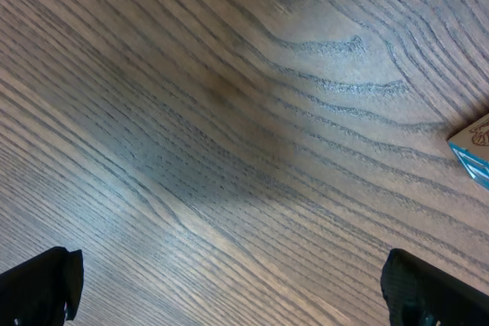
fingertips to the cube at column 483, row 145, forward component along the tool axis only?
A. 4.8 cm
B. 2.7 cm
A. 4.8 cm
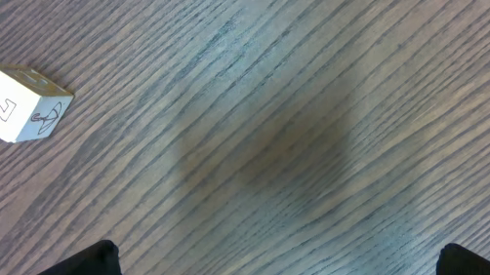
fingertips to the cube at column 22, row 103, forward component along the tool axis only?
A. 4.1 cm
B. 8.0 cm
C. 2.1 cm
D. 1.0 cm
B. 8.0 cm
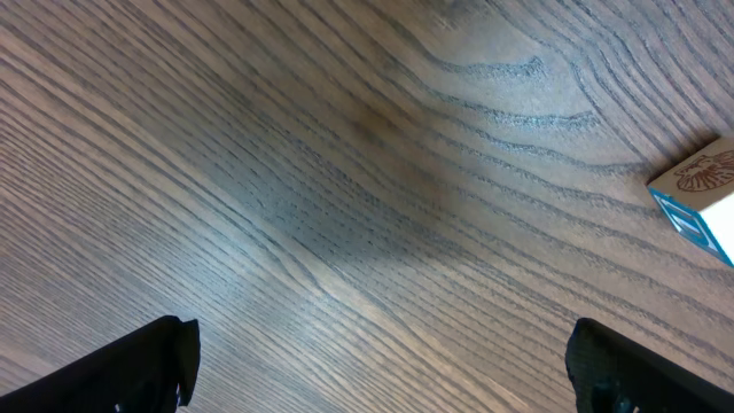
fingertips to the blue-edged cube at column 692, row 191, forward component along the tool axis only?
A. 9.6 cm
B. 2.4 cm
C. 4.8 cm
C. 4.8 cm
